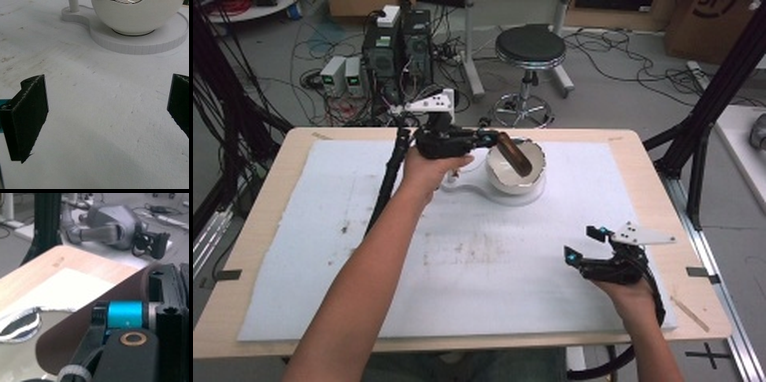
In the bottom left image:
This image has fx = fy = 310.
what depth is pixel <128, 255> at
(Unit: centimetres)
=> about 204.2 centimetres
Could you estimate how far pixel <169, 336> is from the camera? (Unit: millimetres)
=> about 84 millimetres
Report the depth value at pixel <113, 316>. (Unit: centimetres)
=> about 9.0 centimetres
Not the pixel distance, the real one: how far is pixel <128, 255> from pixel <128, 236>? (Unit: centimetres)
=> about 12.8 centimetres
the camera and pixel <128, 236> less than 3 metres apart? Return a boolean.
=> true
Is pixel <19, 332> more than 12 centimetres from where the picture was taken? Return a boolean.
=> true
